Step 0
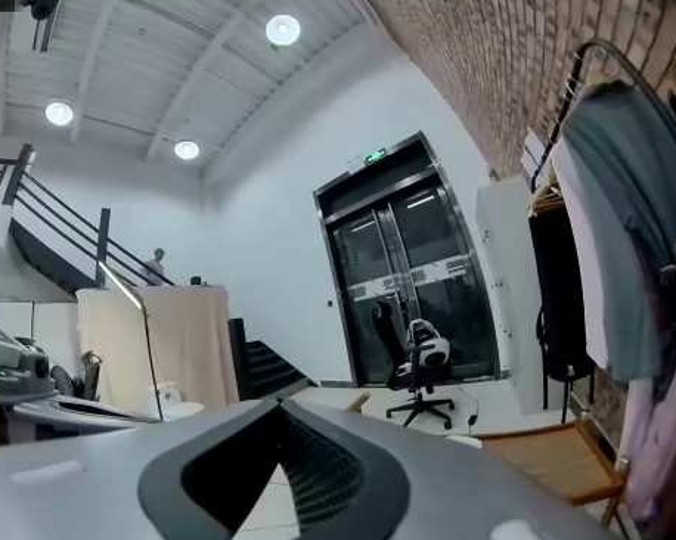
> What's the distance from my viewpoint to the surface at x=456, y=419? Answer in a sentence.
From the viewpoint of this photo, the surface at x=456, y=419 is 1.69 m away.
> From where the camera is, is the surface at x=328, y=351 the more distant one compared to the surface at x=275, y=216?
no
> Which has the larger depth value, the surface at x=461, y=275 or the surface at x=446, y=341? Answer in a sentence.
Between the surface at x=446, y=341 and the surface at x=461, y=275, the one that lies farther from the camera is the surface at x=461, y=275.
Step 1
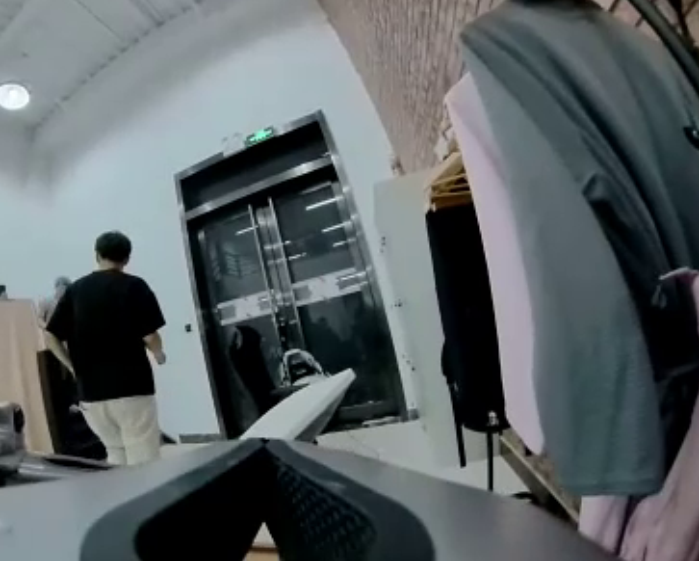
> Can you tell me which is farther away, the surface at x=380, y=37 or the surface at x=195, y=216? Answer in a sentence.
Out of the surface at x=380, y=37 and the surface at x=195, y=216, the one further from the camera is the surface at x=195, y=216.
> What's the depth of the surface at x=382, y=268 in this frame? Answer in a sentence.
The camera sees the surface at x=382, y=268 at a depth of 2.81 m.
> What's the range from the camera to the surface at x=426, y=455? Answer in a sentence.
The distance from the camera to the surface at x=426, y=455 is 1.89 m.
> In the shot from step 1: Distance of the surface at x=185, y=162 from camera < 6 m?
yes
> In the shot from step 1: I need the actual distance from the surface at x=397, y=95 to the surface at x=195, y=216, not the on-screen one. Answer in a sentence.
The real-world distance between the surface at x=397, y=95 and the surface at x=195, y=216 is approximately 2.44 m.
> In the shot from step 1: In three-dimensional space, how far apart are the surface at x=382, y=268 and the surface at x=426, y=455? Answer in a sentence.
As the crow flies, the surface at x=382, y=268 to the surface at x=426, y=455 is 1.62 m.
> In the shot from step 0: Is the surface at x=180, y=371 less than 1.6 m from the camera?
no
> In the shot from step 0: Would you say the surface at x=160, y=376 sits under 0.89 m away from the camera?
no
